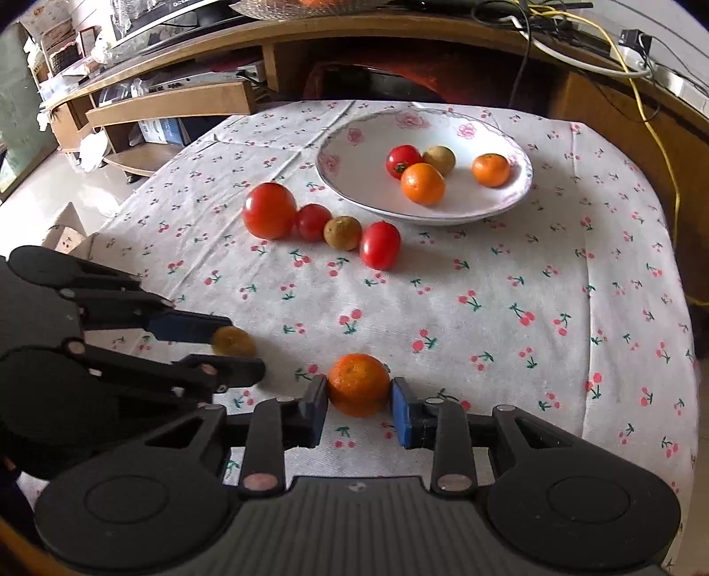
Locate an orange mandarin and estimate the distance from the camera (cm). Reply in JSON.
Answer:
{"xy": [359, 383], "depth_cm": 13.5}

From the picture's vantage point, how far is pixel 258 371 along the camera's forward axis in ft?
0.565

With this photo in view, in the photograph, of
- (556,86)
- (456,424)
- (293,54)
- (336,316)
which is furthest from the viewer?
(293,54)

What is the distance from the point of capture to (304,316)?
210 millimetres

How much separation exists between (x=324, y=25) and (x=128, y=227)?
0.332m

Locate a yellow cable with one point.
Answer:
(666, 158)

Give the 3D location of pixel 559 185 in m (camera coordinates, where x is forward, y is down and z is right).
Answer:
(0.264, -0.120, 0.199)

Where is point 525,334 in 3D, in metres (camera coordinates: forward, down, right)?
(0.186, 0.017, 0.105)

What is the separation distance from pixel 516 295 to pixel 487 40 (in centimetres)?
30.4

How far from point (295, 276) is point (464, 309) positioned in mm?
117

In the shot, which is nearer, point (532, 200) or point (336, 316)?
point (336, 316)

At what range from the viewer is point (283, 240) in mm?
251

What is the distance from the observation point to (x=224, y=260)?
245mm

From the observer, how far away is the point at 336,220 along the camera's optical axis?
0.226 meters

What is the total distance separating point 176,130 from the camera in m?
0.639

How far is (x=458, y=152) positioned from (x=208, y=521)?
0.334 meters

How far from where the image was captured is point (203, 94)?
0.408 meters

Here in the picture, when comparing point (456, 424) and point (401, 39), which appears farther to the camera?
point (401, 39)

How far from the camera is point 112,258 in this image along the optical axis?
262 mm
